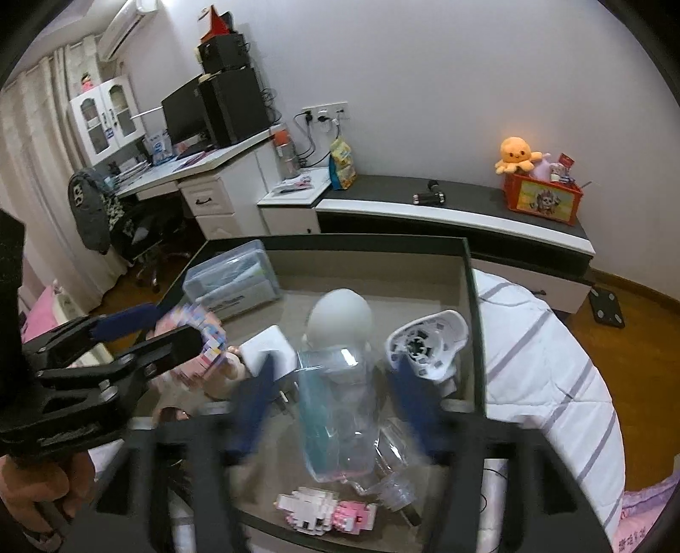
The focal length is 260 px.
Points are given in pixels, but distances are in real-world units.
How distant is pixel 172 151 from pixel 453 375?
2.22m

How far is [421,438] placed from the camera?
7.0 cm

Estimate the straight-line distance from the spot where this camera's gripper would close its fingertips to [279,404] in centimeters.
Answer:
8.9

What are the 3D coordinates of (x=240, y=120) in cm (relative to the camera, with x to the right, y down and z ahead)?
(-43.4, -78.7, 96.2)

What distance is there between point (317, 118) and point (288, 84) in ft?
0.81

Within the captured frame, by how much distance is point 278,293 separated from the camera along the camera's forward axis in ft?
0.86

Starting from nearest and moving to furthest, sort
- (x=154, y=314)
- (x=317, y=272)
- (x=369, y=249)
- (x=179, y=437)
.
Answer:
1. (x=179, y=437)
2. (x=154, y=314)
3. (x=369, y=249)
4. (x=317, y=272)

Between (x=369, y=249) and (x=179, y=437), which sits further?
(x=369, y=249)

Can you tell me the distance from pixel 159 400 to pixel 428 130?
1244mm

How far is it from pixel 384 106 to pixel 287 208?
64.3 cm

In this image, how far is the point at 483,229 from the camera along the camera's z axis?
2.584ft

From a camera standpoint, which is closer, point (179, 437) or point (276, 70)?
point (179, 437)

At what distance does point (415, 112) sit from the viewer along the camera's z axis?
901 mm

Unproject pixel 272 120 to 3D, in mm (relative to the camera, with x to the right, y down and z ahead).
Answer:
(-329, -901, 1140)

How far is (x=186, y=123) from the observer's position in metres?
1.15

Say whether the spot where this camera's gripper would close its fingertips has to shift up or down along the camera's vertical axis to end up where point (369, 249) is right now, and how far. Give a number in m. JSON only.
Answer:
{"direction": "up", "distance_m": 0.075}

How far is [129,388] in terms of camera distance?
0.08 meters

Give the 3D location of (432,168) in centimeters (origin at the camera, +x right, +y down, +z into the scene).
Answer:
(45.1, -56.9, 106.2)

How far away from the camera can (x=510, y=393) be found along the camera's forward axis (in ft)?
0.51

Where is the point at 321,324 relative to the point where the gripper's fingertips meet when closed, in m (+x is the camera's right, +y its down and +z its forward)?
(-0.009, -0.017, 0.026)

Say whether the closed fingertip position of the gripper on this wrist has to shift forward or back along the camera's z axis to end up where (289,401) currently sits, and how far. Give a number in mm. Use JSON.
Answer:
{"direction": "forward", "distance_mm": 58}

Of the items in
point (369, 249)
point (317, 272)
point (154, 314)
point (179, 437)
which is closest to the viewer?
point (179, 437)

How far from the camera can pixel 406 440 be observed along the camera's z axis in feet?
0.50

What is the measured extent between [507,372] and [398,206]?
2.878ft

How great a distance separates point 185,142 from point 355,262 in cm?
187.9

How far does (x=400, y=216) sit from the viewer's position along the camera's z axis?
91.0cm

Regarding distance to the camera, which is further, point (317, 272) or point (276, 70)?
point (276, 70)
